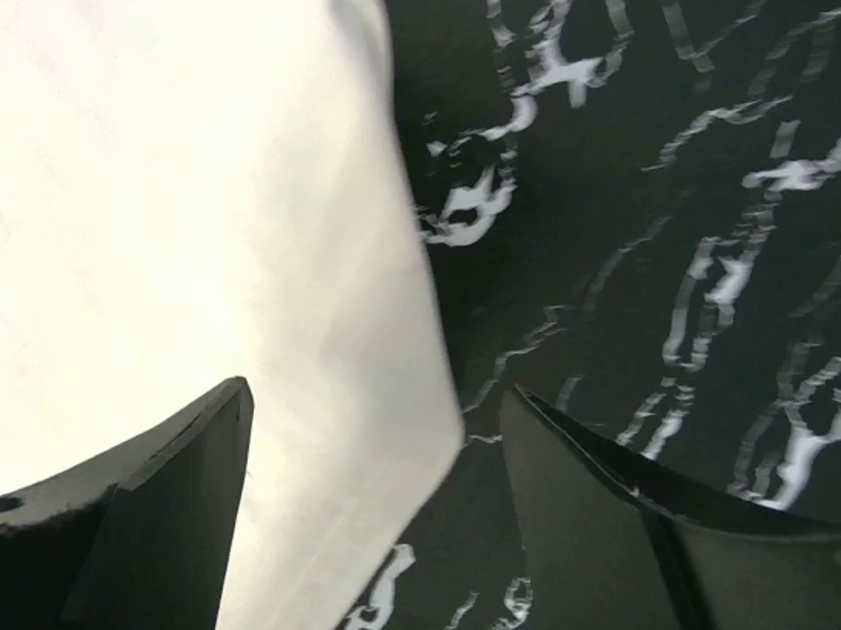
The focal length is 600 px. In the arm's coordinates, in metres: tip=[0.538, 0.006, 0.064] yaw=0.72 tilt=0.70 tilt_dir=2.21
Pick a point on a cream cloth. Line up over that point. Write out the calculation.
Cream cloth: at (143, 194)
Going straight down, the gripper lands at: (360, 354)
Offset right in the picture ≈ -0.067 m
Offset up in the picture ≈ 0.053 m
Picture right, in the arm's axes = (cos(yaw), sin(yaw)) = (cos(0.72), sin(0.72)) = (0.752, 0.659)
Picture up, in the arm's axes = (-sin(yaw), cos(yaw)) = (-0.659, 0.752)
Move = offset right × picture right + offset up × picture up = -0.067 × (0.752, 0.659) + 0.053 × (-0.659, 0.752) = (-0.085, -0.004) m
Target = tip + move = (0.538, 0.006) + (-0.085, -0.004) = (0.453, 0.002) m
Length of the move = √((-0.085)² + (-0.004)²) = 0.085 m
Lined up already (within 0.02 m)? 0.085 ≥ 0.02, so no
